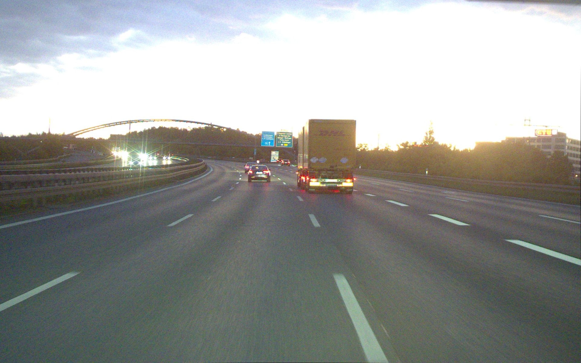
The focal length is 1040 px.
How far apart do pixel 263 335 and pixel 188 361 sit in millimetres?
1489

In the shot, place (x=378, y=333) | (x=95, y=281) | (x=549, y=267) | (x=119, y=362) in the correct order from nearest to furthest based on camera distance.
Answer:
(x=119, y=362) → (x=378, y=333) → (x=95, y=281) → (x=549, y=267)

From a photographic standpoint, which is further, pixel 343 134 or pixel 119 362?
pixel 343 134

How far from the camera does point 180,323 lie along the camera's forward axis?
10049mm

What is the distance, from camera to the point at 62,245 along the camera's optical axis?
19.5 metres

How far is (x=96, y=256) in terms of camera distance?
17.3m

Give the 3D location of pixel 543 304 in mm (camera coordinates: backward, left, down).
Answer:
(-11593, -2849, 1402)

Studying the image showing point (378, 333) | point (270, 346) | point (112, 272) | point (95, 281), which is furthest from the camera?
point (112, 272)

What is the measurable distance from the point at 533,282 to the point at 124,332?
6.37 m

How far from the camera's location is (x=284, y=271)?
1507 cm

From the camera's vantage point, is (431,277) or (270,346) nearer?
(270,346)

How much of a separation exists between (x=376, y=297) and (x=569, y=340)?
338 cm

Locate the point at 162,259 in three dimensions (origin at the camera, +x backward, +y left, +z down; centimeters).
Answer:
(-1690, 205, 133)

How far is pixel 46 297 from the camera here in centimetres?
1194

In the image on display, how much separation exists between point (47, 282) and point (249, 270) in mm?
3108

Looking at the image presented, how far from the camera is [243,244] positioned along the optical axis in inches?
792

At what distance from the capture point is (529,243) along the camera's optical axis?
20.4m

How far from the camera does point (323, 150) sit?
54.3 metres

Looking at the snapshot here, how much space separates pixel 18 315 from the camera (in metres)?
10.5

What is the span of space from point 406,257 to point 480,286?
13.4 feet

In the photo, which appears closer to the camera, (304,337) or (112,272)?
(304,337)

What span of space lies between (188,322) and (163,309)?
1030mm

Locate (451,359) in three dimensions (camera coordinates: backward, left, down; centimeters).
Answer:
(-827, -130, 144)
